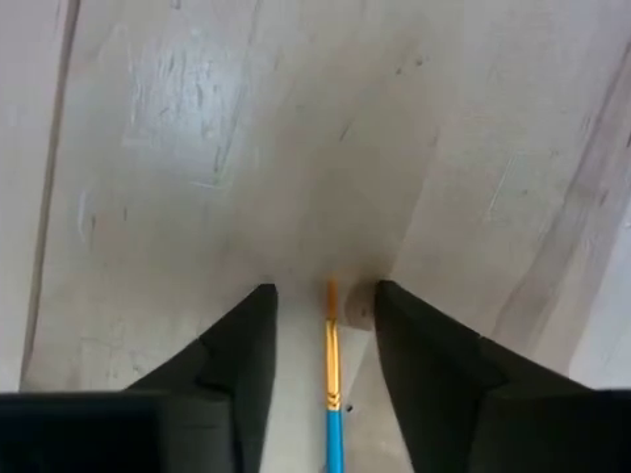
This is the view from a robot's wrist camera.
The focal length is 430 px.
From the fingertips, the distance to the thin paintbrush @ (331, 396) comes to 1.0 in.
